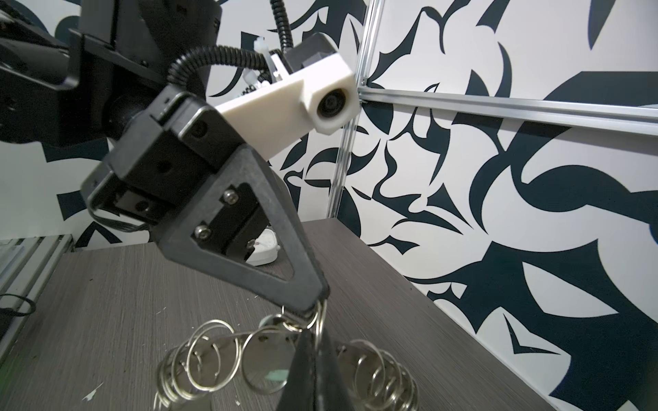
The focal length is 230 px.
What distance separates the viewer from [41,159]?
46.4 centimetres

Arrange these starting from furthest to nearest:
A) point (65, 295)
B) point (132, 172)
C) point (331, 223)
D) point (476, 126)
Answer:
point (331, 223) → point (476, 126) → point (65, 295) → point (132, 172)

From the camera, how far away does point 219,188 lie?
11.5cm

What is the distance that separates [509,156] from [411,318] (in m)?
0.35

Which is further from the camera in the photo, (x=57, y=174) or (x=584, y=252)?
(x=57, y=174)

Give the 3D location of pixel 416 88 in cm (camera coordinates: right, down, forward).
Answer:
(25.8, -28.1, 57.9)

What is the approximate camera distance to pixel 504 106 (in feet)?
1.34

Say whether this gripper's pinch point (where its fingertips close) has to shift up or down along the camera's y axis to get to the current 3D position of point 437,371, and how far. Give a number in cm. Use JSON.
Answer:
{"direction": "down", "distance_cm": 20.8}

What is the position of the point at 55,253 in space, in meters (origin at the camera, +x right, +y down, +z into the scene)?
(-0.536, 0.088, 0.476)

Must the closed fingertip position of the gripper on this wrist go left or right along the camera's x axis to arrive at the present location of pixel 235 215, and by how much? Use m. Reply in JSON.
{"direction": "left", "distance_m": 0.041}

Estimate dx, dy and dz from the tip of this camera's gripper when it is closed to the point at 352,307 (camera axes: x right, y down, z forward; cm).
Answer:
(8.1, 14.5, 39.0)

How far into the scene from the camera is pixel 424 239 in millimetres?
589

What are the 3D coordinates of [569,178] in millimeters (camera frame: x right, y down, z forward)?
(411, -44, 371)

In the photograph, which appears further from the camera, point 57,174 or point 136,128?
point 57,174

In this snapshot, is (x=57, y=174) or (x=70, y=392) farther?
(x=57, y=174)

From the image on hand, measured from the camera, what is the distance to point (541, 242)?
0.40 meters

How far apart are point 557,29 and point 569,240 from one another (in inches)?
12.47

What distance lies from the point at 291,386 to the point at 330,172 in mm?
788

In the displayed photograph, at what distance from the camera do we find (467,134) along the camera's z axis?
1.612 ft

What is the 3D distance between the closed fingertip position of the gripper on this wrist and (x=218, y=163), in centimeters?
8.8

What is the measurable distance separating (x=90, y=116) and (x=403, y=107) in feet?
2.08

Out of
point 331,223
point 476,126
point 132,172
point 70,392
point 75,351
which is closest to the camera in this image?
point 132,172

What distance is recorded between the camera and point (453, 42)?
0.50 metres

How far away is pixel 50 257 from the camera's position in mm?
473

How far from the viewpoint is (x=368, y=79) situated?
2.350ft

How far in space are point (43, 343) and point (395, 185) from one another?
0.74m

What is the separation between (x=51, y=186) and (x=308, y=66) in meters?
0.66
